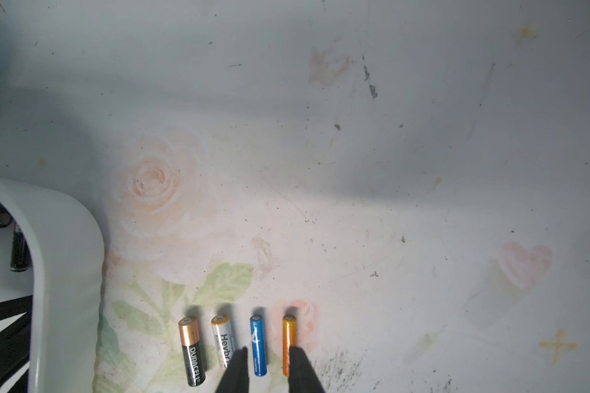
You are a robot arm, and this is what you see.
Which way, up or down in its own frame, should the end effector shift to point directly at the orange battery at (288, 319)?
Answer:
down
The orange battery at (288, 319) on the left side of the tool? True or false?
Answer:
False.
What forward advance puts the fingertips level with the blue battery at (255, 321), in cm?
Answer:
6.9
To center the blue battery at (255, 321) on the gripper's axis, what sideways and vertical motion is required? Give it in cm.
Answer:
0.5 left, then 5.9 down
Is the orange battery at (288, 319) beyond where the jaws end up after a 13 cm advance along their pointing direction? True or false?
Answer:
False.
